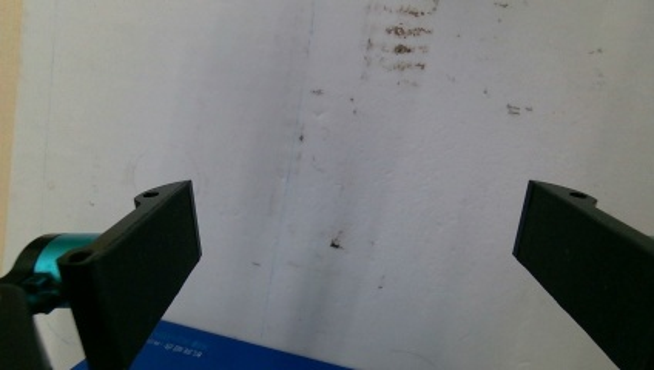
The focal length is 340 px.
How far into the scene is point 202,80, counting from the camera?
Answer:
226 millimeters
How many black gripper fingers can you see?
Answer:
Two
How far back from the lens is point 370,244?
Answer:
228 millimeters
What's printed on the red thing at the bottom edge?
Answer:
It's blue, not red, with small pale lettering.
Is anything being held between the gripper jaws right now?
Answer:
No, there's nothing held between the jaws.
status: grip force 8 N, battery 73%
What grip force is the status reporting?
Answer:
8 N
